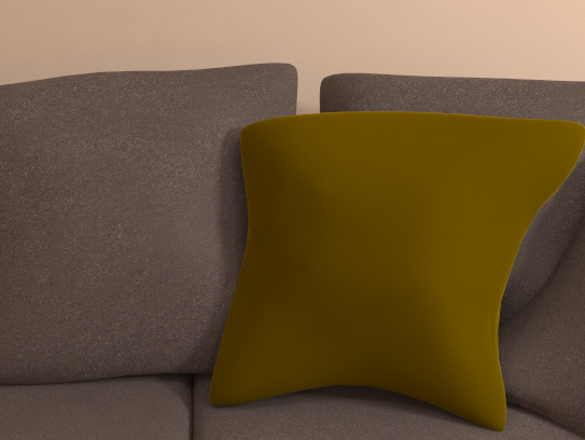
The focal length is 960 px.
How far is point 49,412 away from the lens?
1778mm

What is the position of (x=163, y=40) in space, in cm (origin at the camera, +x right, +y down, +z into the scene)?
(-33, -45, 240)

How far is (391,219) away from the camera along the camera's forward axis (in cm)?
163

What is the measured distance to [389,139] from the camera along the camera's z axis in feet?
5.73

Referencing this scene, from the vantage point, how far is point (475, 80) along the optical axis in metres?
2.02

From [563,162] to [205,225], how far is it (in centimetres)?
67

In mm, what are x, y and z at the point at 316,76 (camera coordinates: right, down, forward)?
(61, -373, 2467)

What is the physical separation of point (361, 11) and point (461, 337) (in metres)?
1.10

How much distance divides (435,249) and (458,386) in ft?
0.76

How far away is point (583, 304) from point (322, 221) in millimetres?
465

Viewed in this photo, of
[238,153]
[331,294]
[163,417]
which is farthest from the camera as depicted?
[238,153]

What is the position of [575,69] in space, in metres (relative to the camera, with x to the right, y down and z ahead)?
(0.75, -0.40, 2.53)

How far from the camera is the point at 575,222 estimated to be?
1828 mm

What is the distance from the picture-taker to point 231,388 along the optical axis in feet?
5.75

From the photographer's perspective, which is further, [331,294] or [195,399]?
[195,399]

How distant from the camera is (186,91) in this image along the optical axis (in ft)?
6.44

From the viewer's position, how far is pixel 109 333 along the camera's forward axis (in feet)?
6.03

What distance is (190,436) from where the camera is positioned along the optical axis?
69.1 inches

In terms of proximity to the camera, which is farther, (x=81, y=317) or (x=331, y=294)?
(x=81, y=317)

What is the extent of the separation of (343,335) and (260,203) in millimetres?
299

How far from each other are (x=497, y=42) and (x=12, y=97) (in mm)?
1253

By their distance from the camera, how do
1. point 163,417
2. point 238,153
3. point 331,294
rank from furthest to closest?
point 238,153, point 163,417, point 331,294

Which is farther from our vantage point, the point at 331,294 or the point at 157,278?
the point at 157,278
